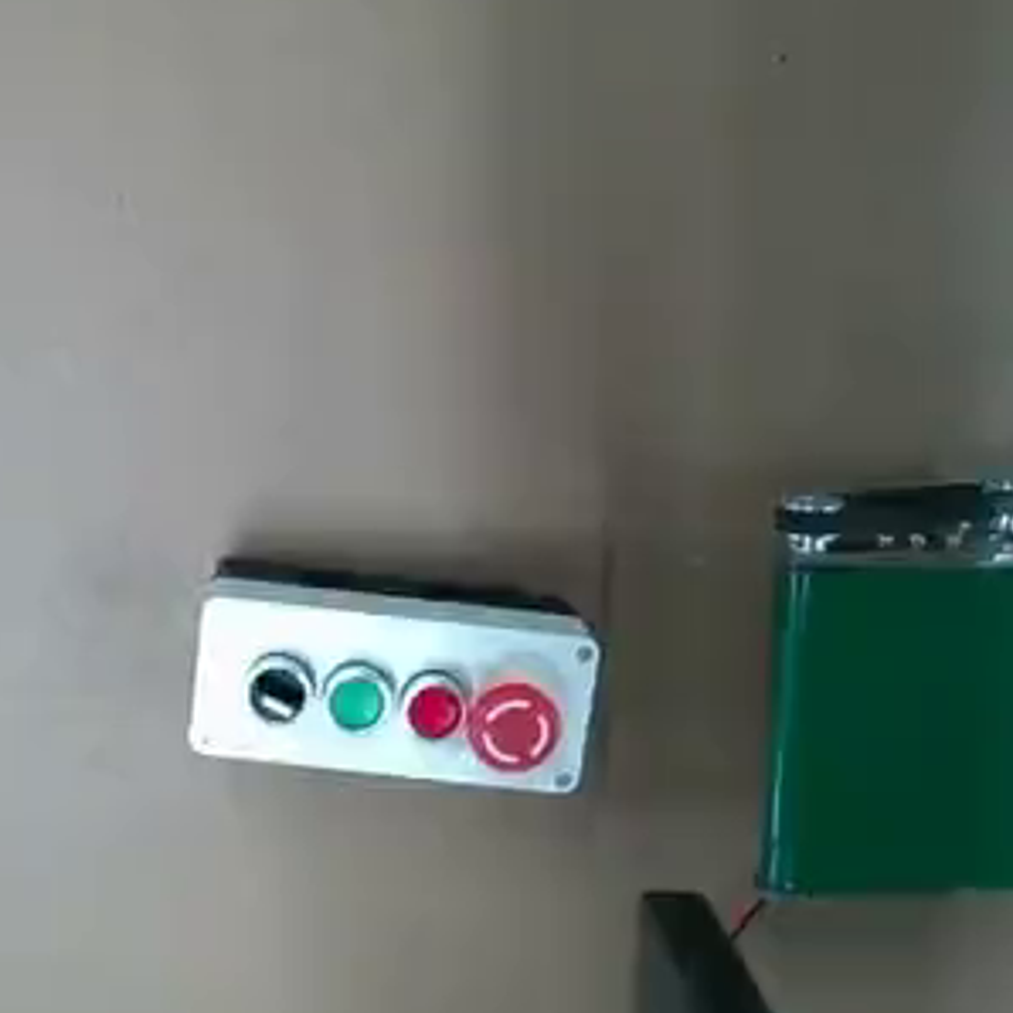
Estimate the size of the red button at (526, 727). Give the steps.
True size ≈ 3.7 cm
Edge pixels: (470, 727), (559, 727)
Size in the image = 559 - 470 = 89 px
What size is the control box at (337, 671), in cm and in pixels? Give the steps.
True size ≈ 16.8 cm
Edge pixels: (200, 656), (592, 699)
Size in the image = sqrt((592 - 200)^2 + (699 - 656)^2) = 394 px
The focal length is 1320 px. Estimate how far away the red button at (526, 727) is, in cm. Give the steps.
Distance = focal length * true size / size in the image = 1320 * 3.7 / 89 = 54.9 cm
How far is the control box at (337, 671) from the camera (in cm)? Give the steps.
Distance = focal length * true size / size in the image = 1320 * 16.8 / 394 = 56.3 cm
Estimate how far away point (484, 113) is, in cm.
58.4
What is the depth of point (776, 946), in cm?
66.1
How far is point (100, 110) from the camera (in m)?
0.58
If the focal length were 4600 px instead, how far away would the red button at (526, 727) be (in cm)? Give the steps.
Distance = focal length * true size / size in the image = 4600 * 3.7 / 89 = 191.2 cm
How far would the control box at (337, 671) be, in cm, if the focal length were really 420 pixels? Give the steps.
Distance = focal length * true size / size in the image = 420 * 16.8 / 394 = 17.9 cm
